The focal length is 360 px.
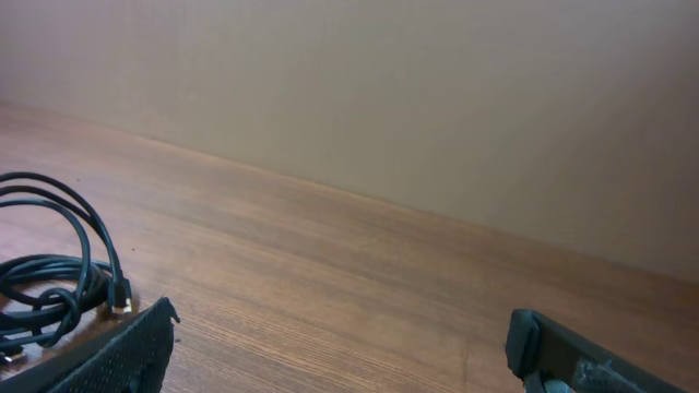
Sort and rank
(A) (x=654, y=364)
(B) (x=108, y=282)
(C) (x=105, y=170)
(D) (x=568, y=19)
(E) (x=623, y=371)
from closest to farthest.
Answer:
1. (E) (x=623, y=371)
2. (B) (x=108, y=282)
3. (A) (x=654, y=364)
4. (D) (x=568, y=19)
5. (C) (x=105, y=170)

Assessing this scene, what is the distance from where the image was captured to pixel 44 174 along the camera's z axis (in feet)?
1.667

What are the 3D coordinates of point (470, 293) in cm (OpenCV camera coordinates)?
(15.2, 12.0, 43.3)

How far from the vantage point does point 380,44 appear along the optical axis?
54.7 centimetres

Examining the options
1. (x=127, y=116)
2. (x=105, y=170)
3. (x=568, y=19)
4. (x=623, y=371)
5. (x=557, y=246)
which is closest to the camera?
(x=623, y=371)

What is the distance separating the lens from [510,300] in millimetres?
434

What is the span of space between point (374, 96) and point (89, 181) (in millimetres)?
447

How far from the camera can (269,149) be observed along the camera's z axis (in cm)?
65.5

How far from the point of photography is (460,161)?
0.583 meters

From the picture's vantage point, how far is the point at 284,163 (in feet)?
2.161

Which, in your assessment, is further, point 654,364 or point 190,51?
point 190,51

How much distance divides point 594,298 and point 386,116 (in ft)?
1.301

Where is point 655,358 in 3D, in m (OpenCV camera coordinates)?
(0.341, 0.180, 0.387)

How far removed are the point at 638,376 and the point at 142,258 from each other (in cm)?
42.5

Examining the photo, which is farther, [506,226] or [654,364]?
[506,226]

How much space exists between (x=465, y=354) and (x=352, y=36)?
467 millimetres

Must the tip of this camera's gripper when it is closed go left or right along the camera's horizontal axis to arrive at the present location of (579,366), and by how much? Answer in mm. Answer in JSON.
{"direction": "right", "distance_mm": 46}

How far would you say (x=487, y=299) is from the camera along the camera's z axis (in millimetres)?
428

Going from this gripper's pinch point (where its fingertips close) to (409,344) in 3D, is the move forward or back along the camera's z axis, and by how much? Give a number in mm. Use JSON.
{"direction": "forward", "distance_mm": 245}

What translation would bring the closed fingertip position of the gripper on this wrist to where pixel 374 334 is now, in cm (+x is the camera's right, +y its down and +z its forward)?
(2.8, 10.1, 24.9)

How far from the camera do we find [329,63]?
0.575 metres

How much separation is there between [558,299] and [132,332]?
508 mm

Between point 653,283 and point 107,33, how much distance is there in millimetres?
1016

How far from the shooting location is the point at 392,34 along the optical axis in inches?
21.17

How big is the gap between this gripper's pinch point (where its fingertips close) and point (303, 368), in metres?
0.232

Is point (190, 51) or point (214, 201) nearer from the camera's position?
point (214, 201)

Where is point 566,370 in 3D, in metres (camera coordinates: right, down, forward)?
(0.046, 0.037, 0.074)
